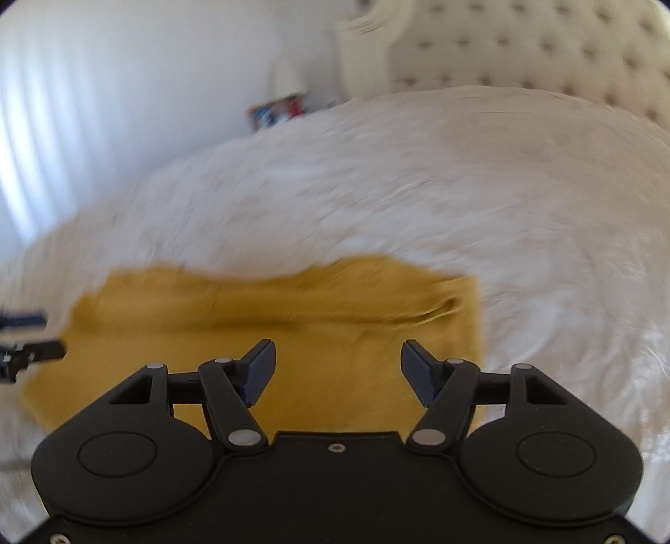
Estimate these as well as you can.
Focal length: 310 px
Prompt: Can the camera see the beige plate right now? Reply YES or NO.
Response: NO

Prompt: Tell me the distance from the viewpoint to the surface at x=606, y=279. Report lengths in cm. A rough figure will do.
Response: About 22 centimetres.

Prompt: Find the real distance, not the image one, between the surface at x=417, y=287 and the bed at x=419, y=188. Report lengths in cm. A rough figure will do. Write 'N/A' for anything that's not in the picture.
Response: About 22 centimetres.

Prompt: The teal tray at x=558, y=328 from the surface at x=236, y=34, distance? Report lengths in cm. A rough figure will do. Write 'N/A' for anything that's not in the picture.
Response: N/A

Prompt: Depth of the garment at x=293, y=310 from the viewer? Report lengths in cm. A rough figure will do. Write 'N/A' for anything that's not in the picture.
Response: I'd say 24 centimetres.

